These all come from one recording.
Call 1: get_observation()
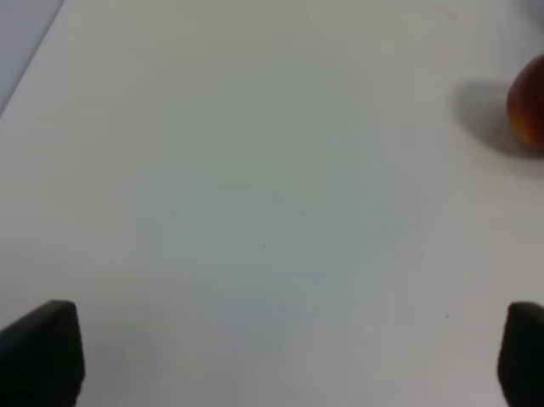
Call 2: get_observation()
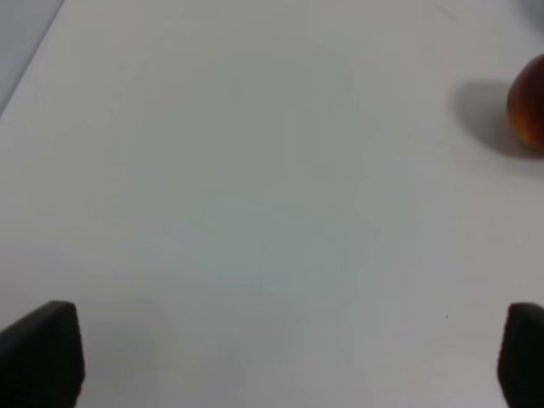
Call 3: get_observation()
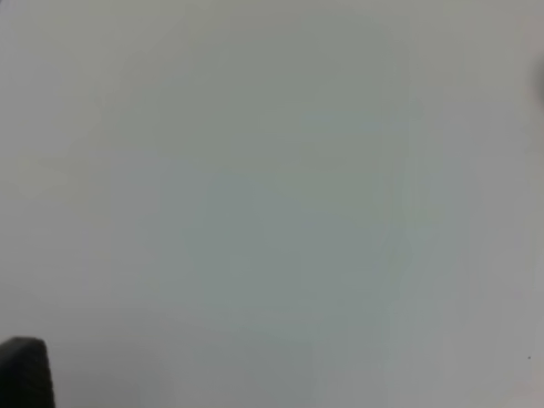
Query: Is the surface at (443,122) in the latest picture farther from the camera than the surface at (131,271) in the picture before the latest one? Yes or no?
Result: yes
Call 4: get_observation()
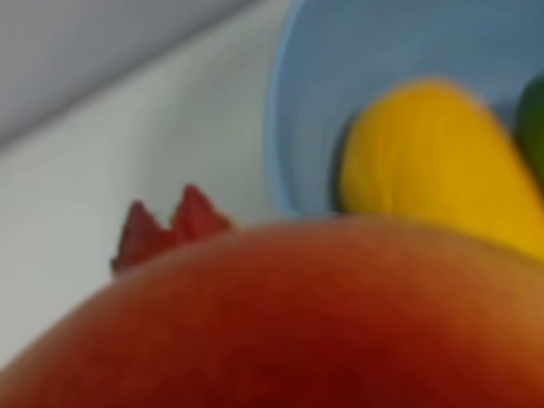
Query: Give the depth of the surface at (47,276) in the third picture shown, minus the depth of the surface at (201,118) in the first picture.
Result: -2.3 inches
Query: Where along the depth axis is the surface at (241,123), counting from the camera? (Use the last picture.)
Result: around 15.8 inches
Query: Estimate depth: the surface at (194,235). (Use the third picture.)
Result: around 15.2 inches
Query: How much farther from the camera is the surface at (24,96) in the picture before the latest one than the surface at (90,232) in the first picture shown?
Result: 2.5 inches
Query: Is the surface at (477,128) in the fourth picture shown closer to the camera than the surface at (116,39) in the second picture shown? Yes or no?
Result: yes
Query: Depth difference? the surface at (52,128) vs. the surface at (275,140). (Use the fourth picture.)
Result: around 3.7 inches
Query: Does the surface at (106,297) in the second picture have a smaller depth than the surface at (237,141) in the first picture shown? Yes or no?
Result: yes
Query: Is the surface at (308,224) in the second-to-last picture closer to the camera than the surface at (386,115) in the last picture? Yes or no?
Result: no
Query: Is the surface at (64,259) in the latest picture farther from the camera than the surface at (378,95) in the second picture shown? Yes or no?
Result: no
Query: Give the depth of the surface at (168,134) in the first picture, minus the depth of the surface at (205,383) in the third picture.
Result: 3.2 inches
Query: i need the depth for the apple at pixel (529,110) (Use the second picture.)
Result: around 15.4 inches
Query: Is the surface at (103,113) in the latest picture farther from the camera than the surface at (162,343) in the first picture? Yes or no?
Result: yes
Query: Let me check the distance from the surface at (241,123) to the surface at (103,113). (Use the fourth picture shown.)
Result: around 2.2 inches
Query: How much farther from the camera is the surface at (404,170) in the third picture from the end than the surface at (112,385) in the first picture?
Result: 3.5 inches
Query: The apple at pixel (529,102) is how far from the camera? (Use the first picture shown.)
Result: around 15.4 inches
